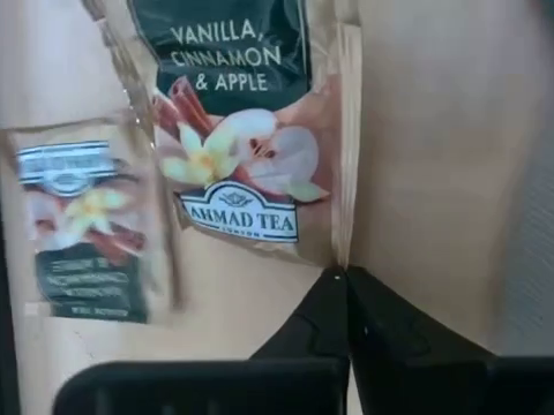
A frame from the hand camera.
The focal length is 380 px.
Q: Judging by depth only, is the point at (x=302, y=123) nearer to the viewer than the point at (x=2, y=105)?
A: Yes.
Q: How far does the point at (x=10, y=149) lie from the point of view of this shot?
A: It's roughly 13.7 centimeters from the lens.
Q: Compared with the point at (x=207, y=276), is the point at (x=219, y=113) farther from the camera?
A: No.
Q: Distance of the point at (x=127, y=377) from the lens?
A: Somewhere near 3.6 centimeters.
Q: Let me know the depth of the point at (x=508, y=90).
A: About 7.4 centimeters from the camera.
